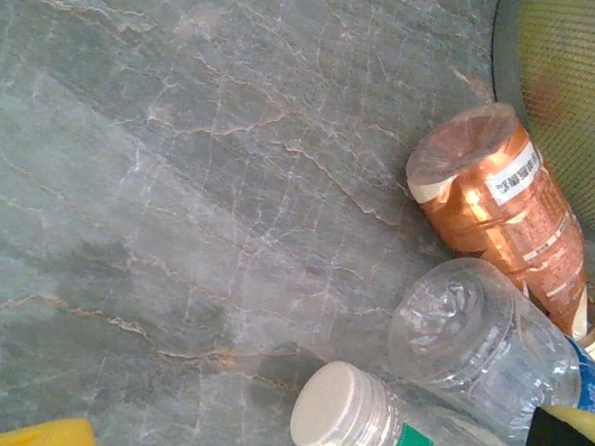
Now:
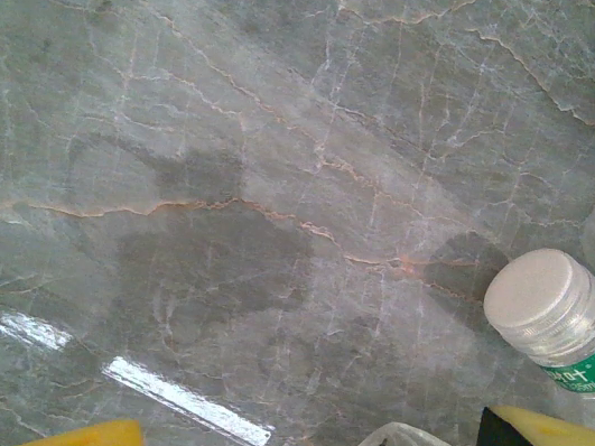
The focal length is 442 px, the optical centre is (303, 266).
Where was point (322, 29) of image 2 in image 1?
[131, 135]
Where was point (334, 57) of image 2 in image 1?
[144, 161]
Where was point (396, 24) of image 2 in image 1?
[205, 134]
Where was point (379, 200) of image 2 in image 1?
[194, 294]
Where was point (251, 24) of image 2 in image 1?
[56, 127]
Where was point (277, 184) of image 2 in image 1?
[82, 280]
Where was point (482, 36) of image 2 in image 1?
[288, 148]
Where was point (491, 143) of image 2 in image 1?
[303, 240]
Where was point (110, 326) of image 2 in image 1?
out of view
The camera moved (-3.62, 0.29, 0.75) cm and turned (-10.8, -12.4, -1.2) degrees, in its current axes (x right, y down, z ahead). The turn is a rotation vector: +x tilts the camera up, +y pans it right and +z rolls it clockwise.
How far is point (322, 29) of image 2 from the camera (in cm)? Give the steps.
In image 1: (131, 135)
Lens distortion: small
Corrected for the turn = (131, 135) rotated by (10.8, 12.4, 1.2) degrees = (229, 46)
Shift in x = 229 - 322 = -93 px
Pixels from centre = 229 - 303 = -74 px
Depth = (focal length * move right - pixels from centre * move ahead) / shift = (442 * (-3.62) - (-74) * 0.75) / (-93) = (-1600.04 - (-55.5)) / (-93) = -1544.54 / (-93) = 16.6 cm
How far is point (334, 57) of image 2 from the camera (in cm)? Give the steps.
In image 1: (144, 161)
Lens distortion: small
Corrected for the turn = (144, 161) rotated by (10.8, 12.4, 1.2) degrees = (242, 73)
Shift in x = 242 - 334 = -92 px
Pixels from centre = 242 - 303 = -61 px
Depth = (focal length * move right - pixels from centre * move ahead) / shift = (442 * (-3.62) - (-61) * 0.75) / (-92) = (-1600.04 - (-45.75)) / (-92) = -1554.29 / (-92) = 16.9 cm
